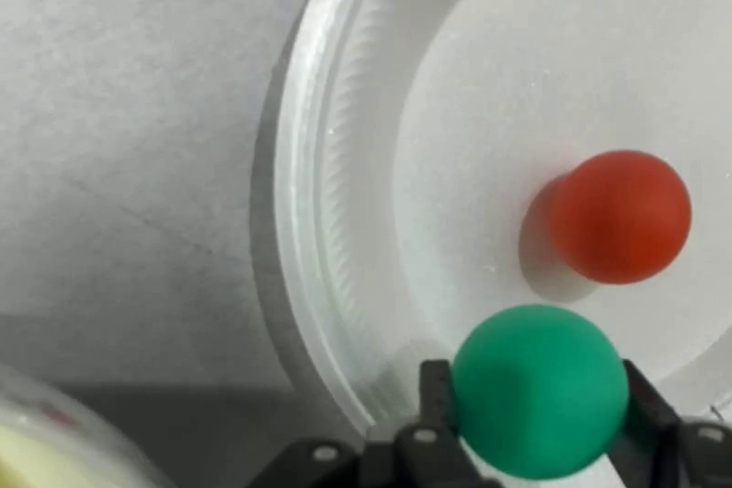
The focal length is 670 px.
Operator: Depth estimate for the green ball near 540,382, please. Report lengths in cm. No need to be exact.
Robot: 14 centimeters.
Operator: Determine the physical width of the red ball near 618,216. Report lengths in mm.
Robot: 39 millimeters.
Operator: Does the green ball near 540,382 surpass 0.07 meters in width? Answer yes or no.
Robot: No.
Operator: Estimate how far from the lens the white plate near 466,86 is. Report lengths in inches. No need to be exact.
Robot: 8 inches.
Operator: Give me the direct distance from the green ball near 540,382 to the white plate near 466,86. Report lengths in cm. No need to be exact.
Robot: 10 centimeters.
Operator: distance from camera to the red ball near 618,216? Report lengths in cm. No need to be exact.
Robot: 18 centimeters.
